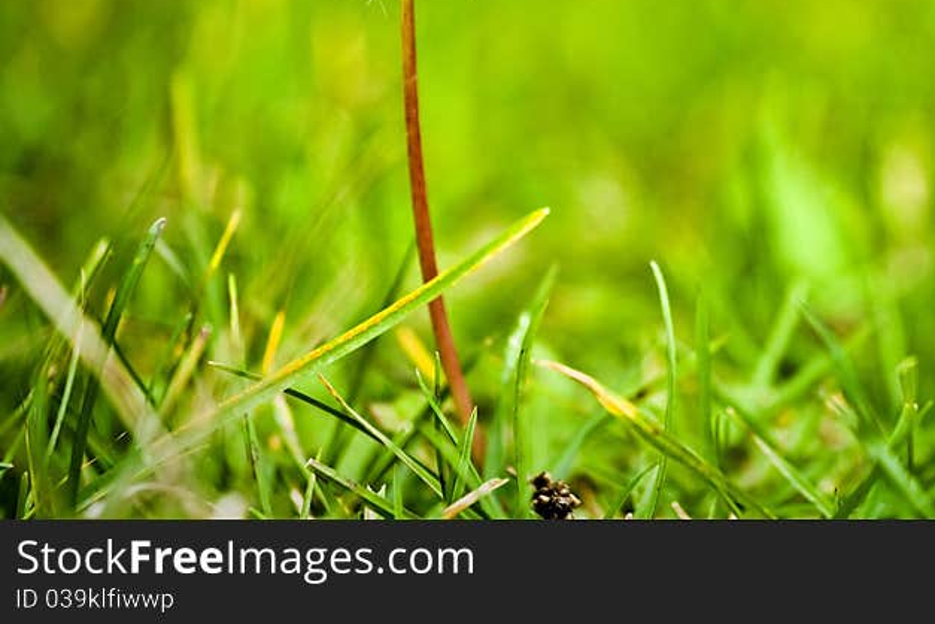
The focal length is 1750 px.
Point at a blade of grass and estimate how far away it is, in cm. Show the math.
Location: (343, 341)
Opposite edges: (161, 451), (546, 215)
Size in the image = √((546 − 161)² + (451 − 215)²) = 452 px
Actual size ≈ 7.5 cm
Depth = focal length × actual size ÷ size in the image = 1750 × 7.5 ÷ 452 = 29.0 cm
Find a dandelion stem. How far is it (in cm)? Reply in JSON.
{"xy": [424, 218], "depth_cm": 29.2}
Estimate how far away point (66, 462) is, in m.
0.308
